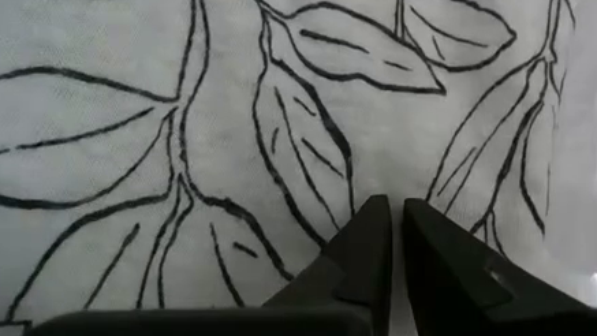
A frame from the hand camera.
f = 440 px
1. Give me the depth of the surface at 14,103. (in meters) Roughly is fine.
The depth is 0.09 m.
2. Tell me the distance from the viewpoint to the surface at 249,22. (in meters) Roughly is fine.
I'd estimate 0.10 m.
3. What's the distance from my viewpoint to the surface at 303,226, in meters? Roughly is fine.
Roughly 0.10 m from the viewpoint.
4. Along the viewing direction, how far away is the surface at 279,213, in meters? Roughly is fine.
Depth: 0.10 m.
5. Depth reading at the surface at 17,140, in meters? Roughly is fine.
Its depth is about 0.09 m.
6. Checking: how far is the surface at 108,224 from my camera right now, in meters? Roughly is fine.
Looks like 0.09 m.
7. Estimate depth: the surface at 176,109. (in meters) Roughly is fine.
About 0.09 m.
